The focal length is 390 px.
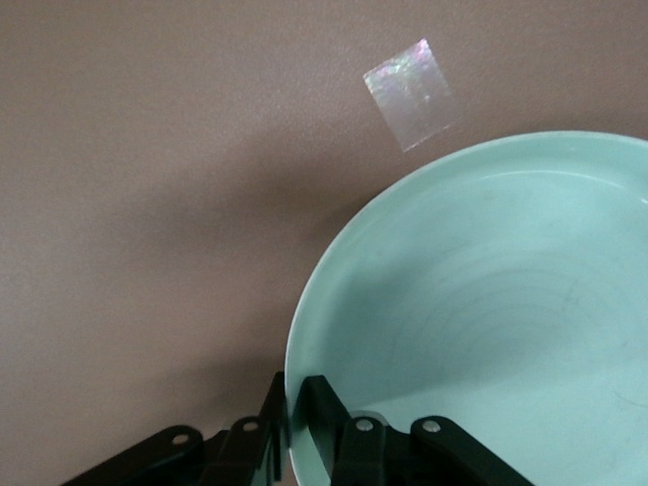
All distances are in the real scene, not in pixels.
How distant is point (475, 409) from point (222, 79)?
0.151 m

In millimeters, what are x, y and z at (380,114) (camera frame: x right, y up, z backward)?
(18, 44, -131)

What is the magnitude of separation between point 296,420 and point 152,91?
0.412 feet

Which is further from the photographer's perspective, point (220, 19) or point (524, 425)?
point (524, 425)

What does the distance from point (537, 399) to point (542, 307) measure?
3.6 centimetres

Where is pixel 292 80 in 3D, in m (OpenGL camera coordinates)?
(-0.012, 0.055, -0.130)

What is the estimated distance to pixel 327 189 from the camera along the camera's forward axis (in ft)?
0.450

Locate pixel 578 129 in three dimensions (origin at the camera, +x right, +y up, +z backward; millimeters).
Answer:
(84, 40, -130)

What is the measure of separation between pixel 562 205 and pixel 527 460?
0.099 meters

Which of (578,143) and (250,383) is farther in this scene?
(250,383)

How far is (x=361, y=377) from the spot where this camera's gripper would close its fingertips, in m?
0.031

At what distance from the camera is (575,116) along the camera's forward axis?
0.425 ft

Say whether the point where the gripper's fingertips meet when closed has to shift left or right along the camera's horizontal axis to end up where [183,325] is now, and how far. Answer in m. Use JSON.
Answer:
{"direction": "left", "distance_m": 0.044}

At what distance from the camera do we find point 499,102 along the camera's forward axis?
5.09 inches

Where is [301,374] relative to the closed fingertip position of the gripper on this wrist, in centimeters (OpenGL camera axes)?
(0.1, 1.6, 2.1)

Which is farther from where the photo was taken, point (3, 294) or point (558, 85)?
point (3, 294)

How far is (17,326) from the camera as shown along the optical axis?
5.96 inches

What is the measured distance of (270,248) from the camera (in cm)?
14.2

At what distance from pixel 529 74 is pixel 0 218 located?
19.2cm

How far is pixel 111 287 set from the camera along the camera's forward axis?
14.7 centimetres

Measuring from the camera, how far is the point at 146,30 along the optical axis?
0.128m

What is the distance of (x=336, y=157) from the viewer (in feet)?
0.441

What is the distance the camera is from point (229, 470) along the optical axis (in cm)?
9.0

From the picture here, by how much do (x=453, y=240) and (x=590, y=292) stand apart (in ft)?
0.178
